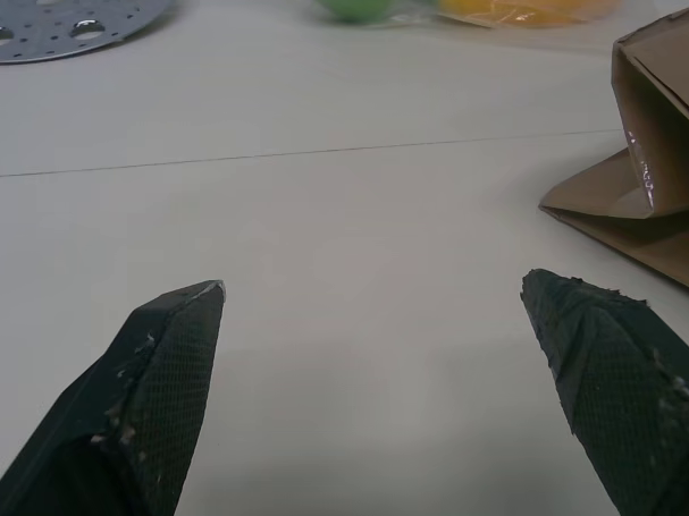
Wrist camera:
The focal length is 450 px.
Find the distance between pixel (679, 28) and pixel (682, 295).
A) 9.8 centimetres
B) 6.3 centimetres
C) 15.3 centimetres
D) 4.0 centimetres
A
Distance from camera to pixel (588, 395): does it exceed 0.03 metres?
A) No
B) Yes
B
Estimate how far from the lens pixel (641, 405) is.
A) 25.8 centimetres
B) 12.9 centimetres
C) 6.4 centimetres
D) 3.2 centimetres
C
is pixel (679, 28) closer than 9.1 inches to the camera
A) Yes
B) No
A
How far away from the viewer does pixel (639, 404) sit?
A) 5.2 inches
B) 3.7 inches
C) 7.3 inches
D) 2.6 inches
D
